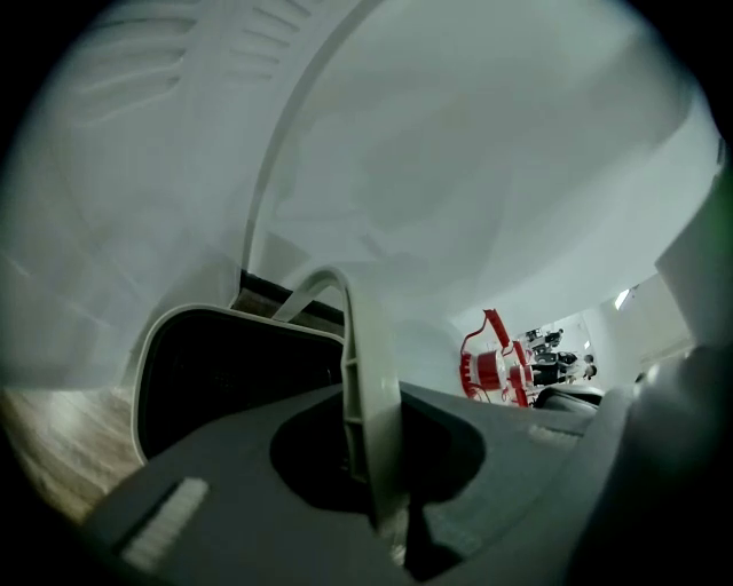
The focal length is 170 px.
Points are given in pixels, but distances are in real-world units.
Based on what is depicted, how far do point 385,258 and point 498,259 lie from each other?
0.227 metres

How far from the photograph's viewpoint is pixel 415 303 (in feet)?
1.513

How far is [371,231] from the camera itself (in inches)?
10.81

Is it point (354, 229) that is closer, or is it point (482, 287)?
point (354, 229)

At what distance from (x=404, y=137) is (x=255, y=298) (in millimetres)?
493

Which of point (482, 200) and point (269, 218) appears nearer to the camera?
point (482, 200)

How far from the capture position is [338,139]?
15.7 cm

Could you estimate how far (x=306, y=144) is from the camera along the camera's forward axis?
16.1 centimetres

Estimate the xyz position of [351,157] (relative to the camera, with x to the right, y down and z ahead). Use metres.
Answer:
(-0.022, -0.165, 0.176)

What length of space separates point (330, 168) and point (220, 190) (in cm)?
13.0

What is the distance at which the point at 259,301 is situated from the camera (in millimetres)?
440

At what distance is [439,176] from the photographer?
187mm

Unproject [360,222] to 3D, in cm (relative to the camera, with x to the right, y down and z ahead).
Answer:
(-1.4, -11.3, 26.0)

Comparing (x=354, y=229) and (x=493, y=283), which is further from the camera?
(x=493, y=283)

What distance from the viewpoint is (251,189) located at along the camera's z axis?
7.23 inches

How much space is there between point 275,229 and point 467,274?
15.21 inches

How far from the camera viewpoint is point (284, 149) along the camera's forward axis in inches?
6.36

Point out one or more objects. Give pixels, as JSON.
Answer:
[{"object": "white bail handle", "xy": [361, 390]}]
